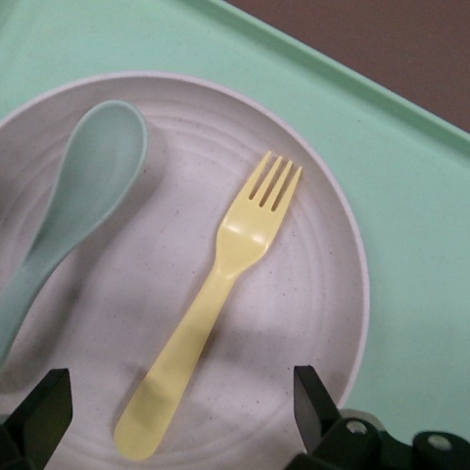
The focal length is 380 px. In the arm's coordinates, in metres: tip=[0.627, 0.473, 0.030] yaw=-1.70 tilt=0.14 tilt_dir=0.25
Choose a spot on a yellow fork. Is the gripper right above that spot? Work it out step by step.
Yellow fork: pixel (211, 305)
Where the gripper would land: (187, 360)
Offset right in the image ≈ 0.012 m
Offset up in the image ≈ 0.027 m
Image right, in the arm's axes = (cos(yaw), sin(yaw)) = (cos(-1.70), sin(-1.70)) = (-0.129, -0.992)
Image up, in the arm's axes = (-sin(yaw), cos(yaw)) = (0.992, -0.129)
Move = offset right · image right + offset up · image up = 0.012 · (-0.129, -0.992) + 0.027 · (0.992, -0.129) = (0.025, -0.015) m
Goal = tip + move = (0.627, 0.473) + (0.025, -0.015) = (0.652, 0.458) m
Length of the move = √(0.025² + (-0.015)²) = 0.029 m
Lined up (within 0.02 m)? 0.029 ≥ 0.02, so no
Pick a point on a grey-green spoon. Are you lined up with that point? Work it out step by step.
Grey-green spoon: pixel (59, 231)
Where the gripper would land: (187, 360)
Offset right in the image ≈ -0.055 m
Offset up in the image ≈ 0.062 m
Image right, in the arm's axes = (cos(yaw), sin(yaw)) = (cos(-1.70), sin(-1.70)) = (-0.129, -0.992)
Image up, in the arm's axes = (-sin(yaw), cos(yaw)) = (0.992, -0.129)
Move = offset right · image right + offset up · image up = -0.055 · (-0.129, -0.992) + 0.062 · (0.992, -0.129) = (0.069, 0.047) m
Goal = tip + move = (0.627, 0.473) + (0.069, 0.047) = (0.696, 0.520) m
Length of the move = √(0.069² + 0.047²) = 0.083 m
Lined up (within 0.02 m)? 0.083 ≥ 0.02, so no
